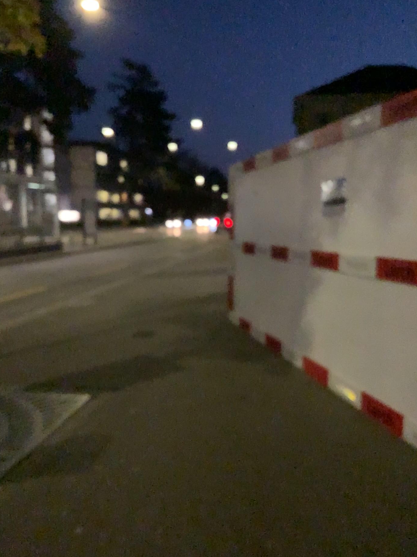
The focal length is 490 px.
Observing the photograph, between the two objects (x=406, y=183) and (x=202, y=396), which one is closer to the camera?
(x=406, y=183)

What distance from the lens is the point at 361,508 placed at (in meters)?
2.35

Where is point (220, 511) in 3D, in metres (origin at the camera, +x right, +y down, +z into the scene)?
(0.06, 1.10, 2.36)

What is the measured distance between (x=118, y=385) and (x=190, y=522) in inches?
80.1

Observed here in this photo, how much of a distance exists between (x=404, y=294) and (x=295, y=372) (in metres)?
1.70

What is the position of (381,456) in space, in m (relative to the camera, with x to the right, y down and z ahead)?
(1.00, 1.02, 2.85)

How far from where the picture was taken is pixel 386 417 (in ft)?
10.6

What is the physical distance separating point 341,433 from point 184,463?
104 centimetres

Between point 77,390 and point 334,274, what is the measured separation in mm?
2296

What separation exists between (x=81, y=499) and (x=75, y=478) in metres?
0.22

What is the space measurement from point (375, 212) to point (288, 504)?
6.39 ft

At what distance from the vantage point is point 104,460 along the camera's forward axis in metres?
2.88

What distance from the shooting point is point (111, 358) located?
499cm

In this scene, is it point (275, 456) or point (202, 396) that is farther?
point (202, 396)

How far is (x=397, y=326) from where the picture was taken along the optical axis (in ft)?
10.4

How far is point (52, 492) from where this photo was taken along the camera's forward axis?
2.56 meters

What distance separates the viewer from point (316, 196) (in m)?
4.19

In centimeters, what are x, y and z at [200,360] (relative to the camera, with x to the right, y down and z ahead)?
(-8, 81, 491)

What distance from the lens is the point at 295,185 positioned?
15.0ft

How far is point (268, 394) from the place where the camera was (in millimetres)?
3929
